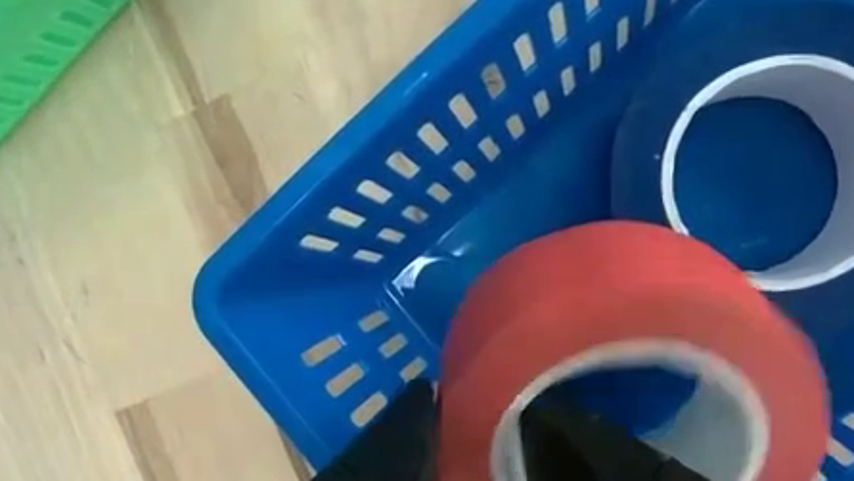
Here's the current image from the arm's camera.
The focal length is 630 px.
1. Pulling the blue tape roll located at column 820, row 54 toward the side edge of the photo it's closest to: right or left?
right
2. A tray lid slides in from the camera's right side. Which is hidden last: the blue tape roll located at column 820, row 54 or the red tape roll located at column 611, row 294?
the red tape roll
